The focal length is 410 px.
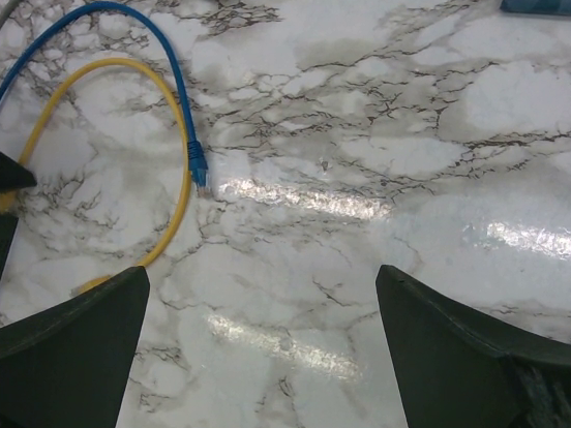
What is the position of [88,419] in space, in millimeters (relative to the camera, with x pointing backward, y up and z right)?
(-100, -52, -50)

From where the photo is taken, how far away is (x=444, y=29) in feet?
0.845

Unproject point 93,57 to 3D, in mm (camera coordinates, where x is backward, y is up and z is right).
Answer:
(-368, 143, -176)

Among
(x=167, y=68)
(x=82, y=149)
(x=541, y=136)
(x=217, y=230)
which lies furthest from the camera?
(x=82, y=149)

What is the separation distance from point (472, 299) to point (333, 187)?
0.354ft

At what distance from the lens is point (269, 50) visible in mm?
302

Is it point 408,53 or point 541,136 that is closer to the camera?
point 541,136

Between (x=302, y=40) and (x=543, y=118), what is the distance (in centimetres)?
16.3

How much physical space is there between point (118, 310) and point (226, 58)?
24.6cm

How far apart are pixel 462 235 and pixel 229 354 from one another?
6.91 inches

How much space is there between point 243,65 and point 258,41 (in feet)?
0.067

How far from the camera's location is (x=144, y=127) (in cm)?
33.7

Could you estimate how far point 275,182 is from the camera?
0.946 feet

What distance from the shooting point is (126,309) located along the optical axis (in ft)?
0.417

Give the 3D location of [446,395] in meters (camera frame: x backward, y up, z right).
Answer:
(-0.091, -0.041, 0.036)

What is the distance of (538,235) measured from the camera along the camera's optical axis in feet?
0.743

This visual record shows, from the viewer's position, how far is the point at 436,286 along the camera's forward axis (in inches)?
9.55

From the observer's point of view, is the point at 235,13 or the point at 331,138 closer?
the point at 331,138

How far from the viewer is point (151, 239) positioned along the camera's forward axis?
0.322 m

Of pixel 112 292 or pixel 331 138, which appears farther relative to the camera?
pixel 331 138

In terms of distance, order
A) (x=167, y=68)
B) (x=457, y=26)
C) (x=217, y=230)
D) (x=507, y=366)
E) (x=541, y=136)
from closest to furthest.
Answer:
(x=507, y=366), (x=541, y=136), (x=457, y=26), (x=217, y=230), (x=167, y=68)

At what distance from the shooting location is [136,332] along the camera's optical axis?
0.443 feet

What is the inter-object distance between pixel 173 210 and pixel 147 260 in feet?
0.147
